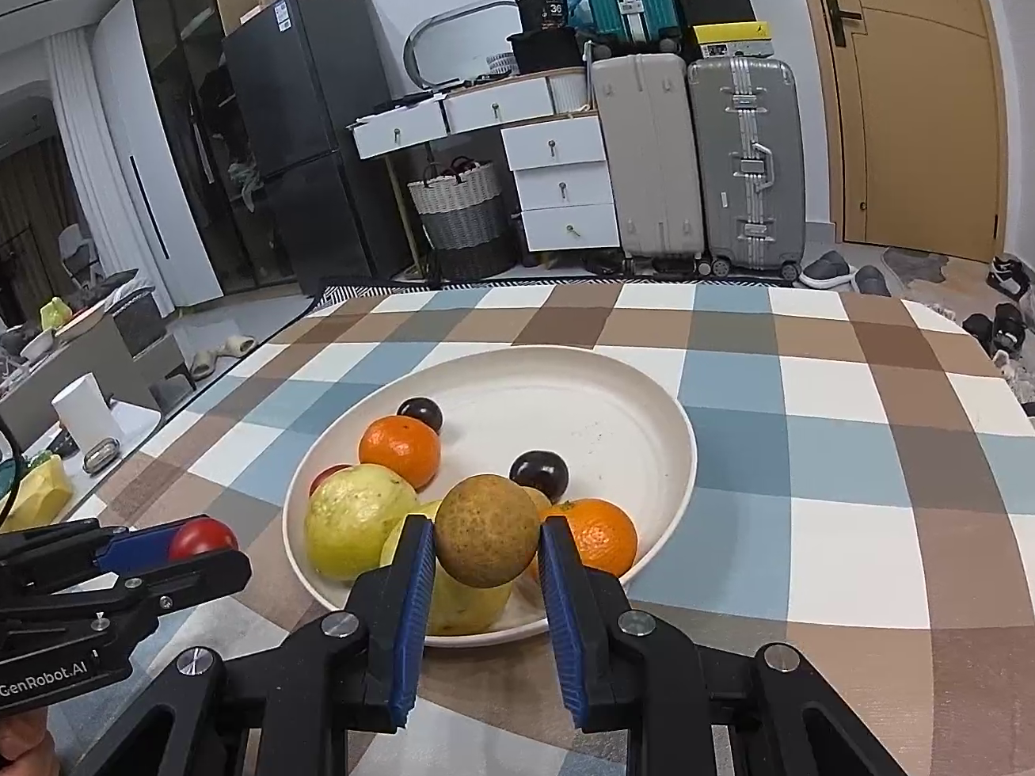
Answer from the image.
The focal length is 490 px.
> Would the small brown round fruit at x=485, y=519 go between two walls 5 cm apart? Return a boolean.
true
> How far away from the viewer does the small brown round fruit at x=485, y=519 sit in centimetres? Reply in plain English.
Measured from the camera, the small brown round fruit at x=485, y=519 is 11.3 cm away.
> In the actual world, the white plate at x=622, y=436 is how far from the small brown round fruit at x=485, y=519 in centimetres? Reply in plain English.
The small brown round fruit at x=485, y=519 lies at a distance from the white plate at x=622, y=436 of about 14.6 cm.
